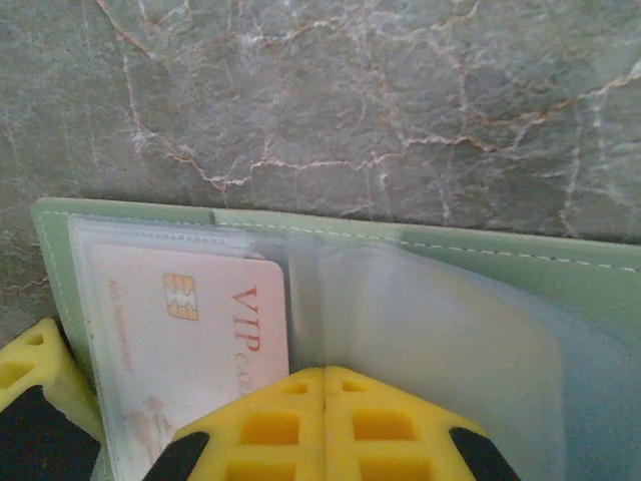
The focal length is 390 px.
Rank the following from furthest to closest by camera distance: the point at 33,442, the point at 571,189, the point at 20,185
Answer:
1. the point at 20,185
2. the point at 33,442
3. the point at 571,189

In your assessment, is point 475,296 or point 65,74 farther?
point 65,74

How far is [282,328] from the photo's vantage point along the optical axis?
94 mm

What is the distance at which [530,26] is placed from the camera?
0.209 ft

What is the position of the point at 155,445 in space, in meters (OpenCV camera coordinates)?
(-0.053, 0.065, 0.121)

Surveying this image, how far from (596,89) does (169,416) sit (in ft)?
0.426

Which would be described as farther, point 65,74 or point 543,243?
point 65,74

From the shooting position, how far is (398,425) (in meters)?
0.071

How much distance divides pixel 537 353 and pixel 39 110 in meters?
0.139

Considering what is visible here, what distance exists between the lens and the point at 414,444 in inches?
2.34

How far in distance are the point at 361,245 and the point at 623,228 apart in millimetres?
46

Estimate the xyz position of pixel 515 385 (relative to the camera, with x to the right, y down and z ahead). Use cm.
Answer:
(3.8, 2.9, 7.7)

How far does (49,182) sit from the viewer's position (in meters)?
0.116

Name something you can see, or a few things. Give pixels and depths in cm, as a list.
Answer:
- card holder [501,266]: 7.4 cm
- pale pink credit card [191,331]: 10.4 cm

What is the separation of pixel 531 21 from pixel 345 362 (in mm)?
76

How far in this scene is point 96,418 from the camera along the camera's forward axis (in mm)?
123

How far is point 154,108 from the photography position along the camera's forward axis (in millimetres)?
95

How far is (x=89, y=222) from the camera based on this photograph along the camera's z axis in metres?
0.110
